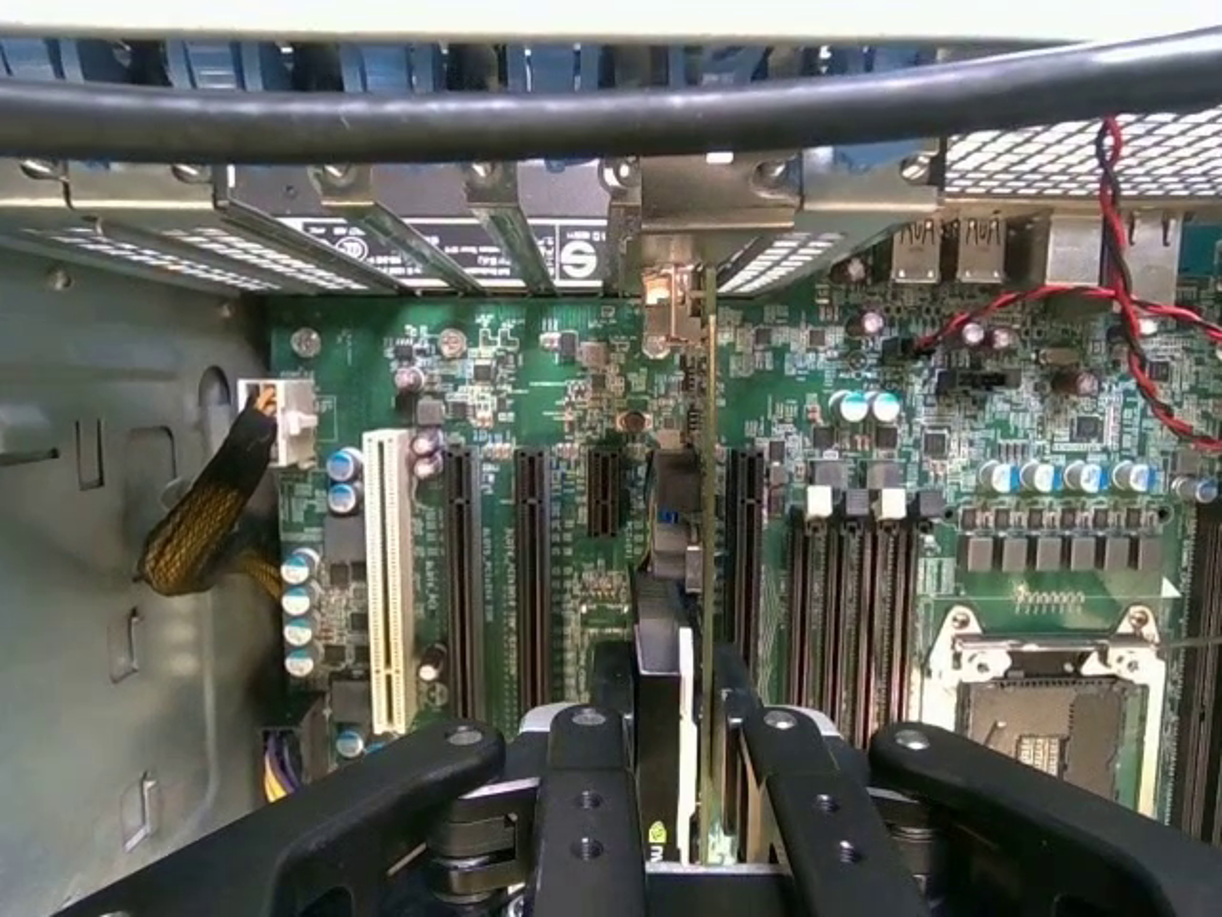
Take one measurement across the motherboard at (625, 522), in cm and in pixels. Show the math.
Physical size ≈ 27.5 cm
Opposite edges: (282, 501), (1193, 559)
Size in the image = √((1193 − 282)² + (559 − 501)²) = 913 px
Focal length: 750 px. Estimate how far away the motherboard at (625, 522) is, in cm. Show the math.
Distance from the camera = focal length × physical size / size in the image = 750 × 27.5 / 913 = 22.6 cm
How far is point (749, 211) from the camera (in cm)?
10.8
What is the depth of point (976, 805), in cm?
9.0
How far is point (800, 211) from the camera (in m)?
0.108
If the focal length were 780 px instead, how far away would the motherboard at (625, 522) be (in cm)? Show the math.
Distance from the camera = focal length × physical size / size in the image = 780 × 27.5 / 913 = 23.5 cm
